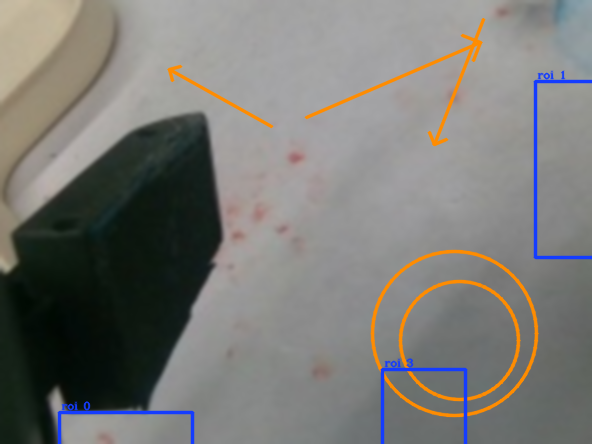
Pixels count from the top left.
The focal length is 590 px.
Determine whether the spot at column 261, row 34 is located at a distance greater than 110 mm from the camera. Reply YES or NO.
YES.
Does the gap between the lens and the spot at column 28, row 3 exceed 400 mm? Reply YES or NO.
NO.
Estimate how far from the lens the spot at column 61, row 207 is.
82 mm.
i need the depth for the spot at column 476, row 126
140 mm.
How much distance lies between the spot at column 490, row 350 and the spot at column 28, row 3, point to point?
236 mm.
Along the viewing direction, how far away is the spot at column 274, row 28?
189 mm.
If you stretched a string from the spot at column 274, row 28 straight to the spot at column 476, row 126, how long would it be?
81 mm.
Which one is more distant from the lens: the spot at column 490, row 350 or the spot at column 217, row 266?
The spot at column 217, row 266.
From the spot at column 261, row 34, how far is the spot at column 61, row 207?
125 mm.
